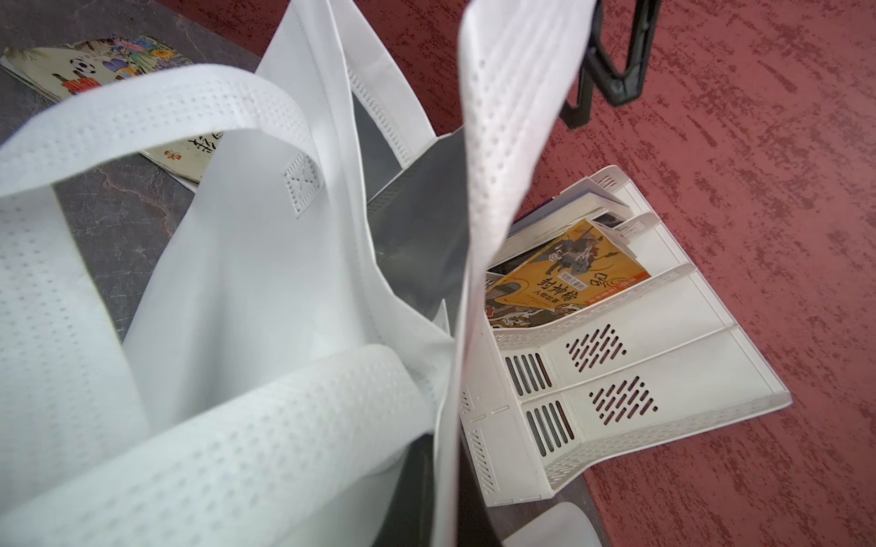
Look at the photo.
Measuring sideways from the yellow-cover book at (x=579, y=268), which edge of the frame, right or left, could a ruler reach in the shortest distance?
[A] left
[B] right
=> B
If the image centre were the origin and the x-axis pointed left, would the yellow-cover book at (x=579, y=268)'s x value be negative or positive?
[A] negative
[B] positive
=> A
